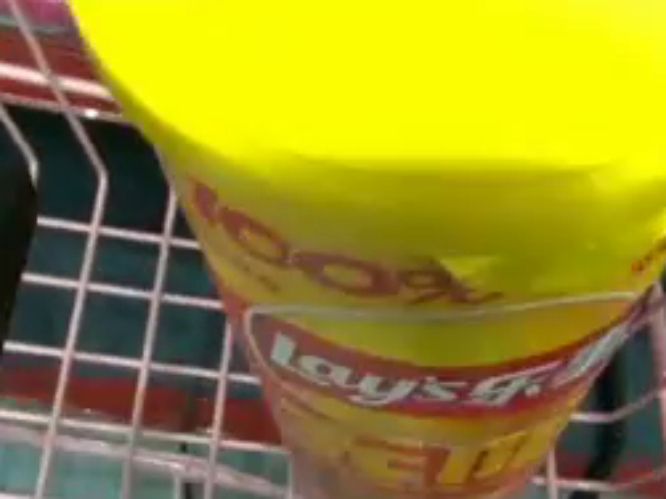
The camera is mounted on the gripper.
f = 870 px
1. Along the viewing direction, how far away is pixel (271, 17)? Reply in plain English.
Pixel (271, 17) lies at roughly 6.8 cm from the camera.
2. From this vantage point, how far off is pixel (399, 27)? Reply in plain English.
Judging by eye, pixel (399, 27) is 6.7 cm from the camera.
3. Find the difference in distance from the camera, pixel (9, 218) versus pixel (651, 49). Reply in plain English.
Pixel (9, 218) is farther from the camera than pixel (651, 49) by 4.9 cm.
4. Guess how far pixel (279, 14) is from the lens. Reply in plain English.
The distance from the camera to pixel (279, 14) is 6.8 cm.
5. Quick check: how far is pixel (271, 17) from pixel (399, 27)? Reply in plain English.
Measured point to point, pixel (271, 17) and pixel (399, 27) are 1.0 cm apart.
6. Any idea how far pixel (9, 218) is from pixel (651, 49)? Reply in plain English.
Measured point to point, pixel (9, 218) and pixel (651, 49) are 8.5 cm apart.
